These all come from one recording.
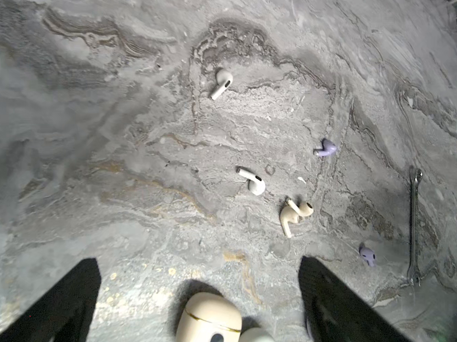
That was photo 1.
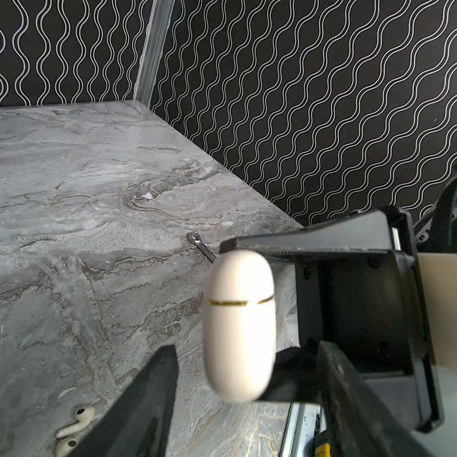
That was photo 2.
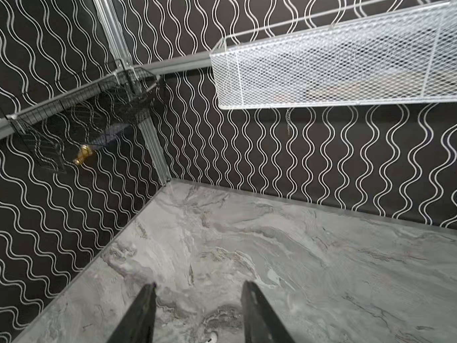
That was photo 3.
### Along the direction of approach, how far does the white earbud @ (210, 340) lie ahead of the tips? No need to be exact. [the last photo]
about 166 mm

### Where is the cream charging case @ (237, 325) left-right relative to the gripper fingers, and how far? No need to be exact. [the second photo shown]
left: 3 mm

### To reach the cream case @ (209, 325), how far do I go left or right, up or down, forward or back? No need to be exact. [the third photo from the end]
right: 7 mm, down: 109 mm, forward: 36 mm

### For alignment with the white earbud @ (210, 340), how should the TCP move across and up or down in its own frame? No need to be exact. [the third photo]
right: 23 mm, down: 353 mm

